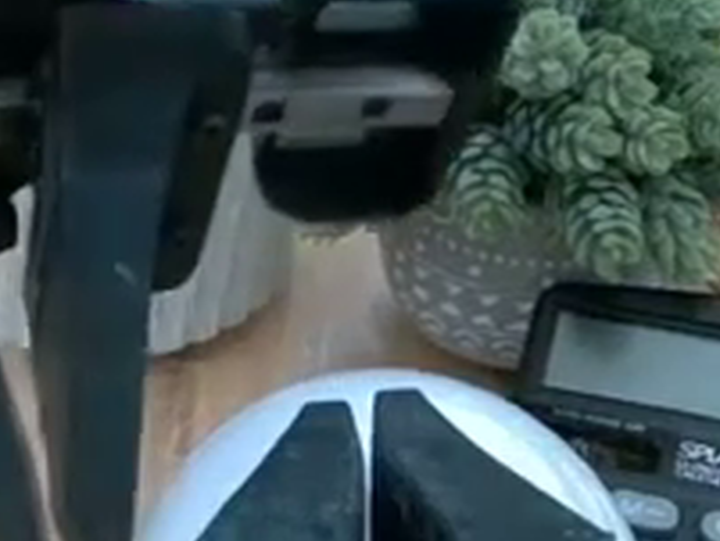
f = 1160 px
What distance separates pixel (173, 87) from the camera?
around 161 mm
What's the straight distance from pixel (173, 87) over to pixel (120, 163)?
around 14 mm
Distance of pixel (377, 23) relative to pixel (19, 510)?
around 102 mm
